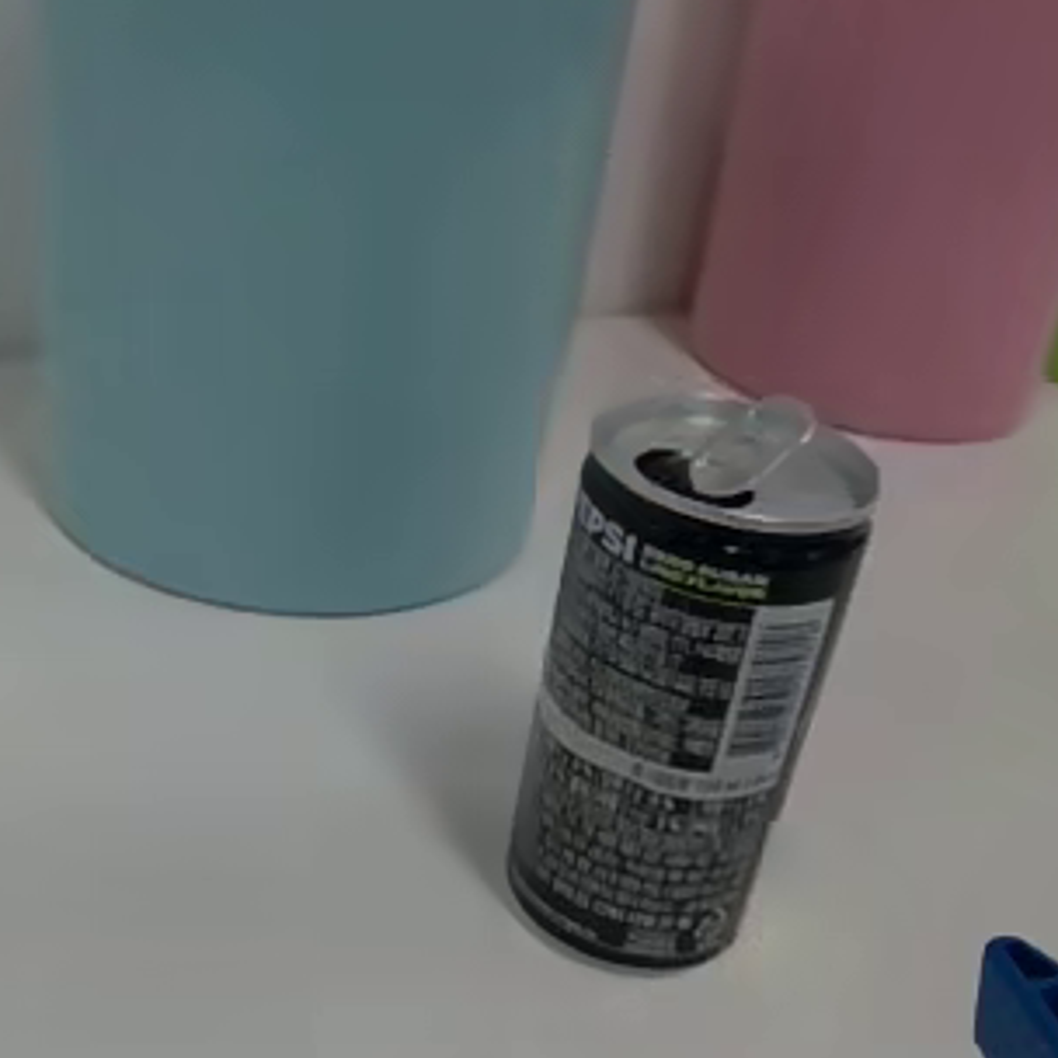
If the light blue bin located at column 335, row 15 were pushed directly toward the centre of the photo, which way would it move in the image, right or left? Right.
Would the pink bin located at column 944, row 53 sit on the right once the photo is rotated through 180 degrees? No.
A puck slides from the pink bin located at column 944, row 53 horizontally toward the right border of the image. Will it go over the image's central vertical line? No.
